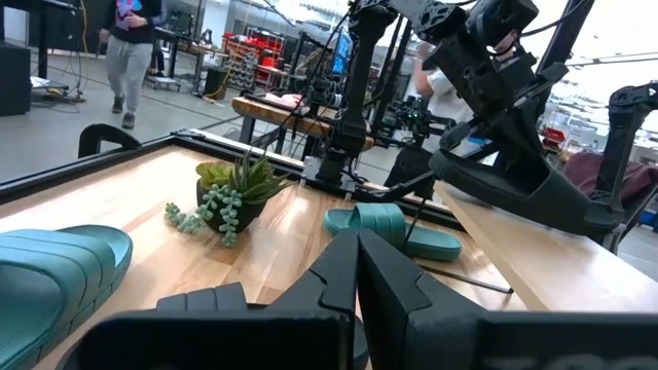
<question>Lateral shift needed to align the end effector with the slide near (535, 190)?</question>
<answer>25.5cm right or so.</answer>
<question>By how much should the gripper move forward to bring its tips level with the slide near (535, 190)?</question>
<answer>About 30.8cm along the axis.</answer>
